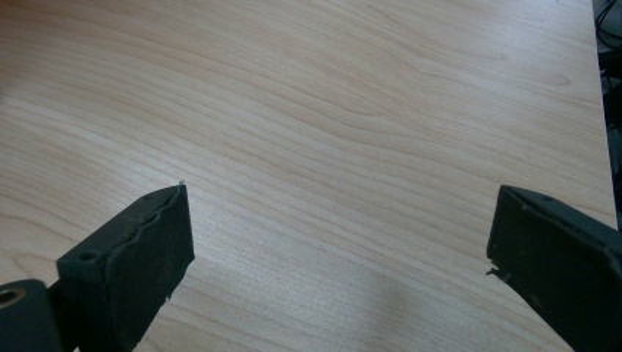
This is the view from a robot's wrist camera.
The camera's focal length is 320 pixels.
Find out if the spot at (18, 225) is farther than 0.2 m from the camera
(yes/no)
no
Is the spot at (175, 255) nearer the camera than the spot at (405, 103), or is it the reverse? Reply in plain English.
The spot at (175, 255) and the spot at (405, 103) differ in depth, and the closer of them is the spot at (175, 255).
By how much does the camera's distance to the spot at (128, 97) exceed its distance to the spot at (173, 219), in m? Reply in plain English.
The spot at (128, 97) is more remote from the camera than the spot at (173, 219) by 0.079 m.
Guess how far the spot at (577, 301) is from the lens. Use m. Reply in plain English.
Judging by eye, the spot at (577, 301) is 0.065 m from the camera.
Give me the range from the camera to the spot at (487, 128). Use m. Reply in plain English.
The z-distance from the camera to the spot at (487, 128) is 0.180 m.
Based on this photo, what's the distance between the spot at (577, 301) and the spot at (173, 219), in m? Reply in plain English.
The actual distance between the spot at (577, 301) and the spot at (173, 219) is close to 0.092 m.
